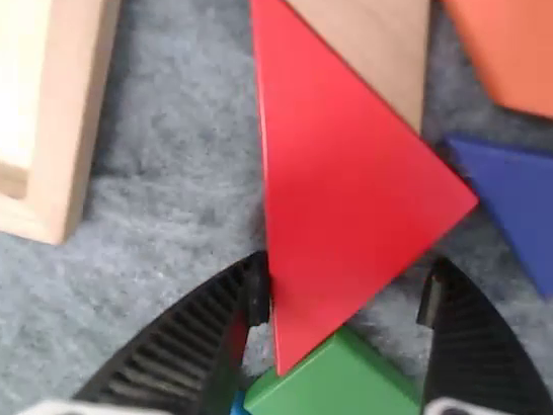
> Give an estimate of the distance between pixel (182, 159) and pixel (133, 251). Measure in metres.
0.029 m
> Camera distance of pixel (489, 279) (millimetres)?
117 mm
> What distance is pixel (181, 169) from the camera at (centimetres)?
11.1 cm
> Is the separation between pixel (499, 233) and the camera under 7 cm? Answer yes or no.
no
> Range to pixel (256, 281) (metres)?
0.109 m
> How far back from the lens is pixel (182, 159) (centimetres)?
11.0 cm
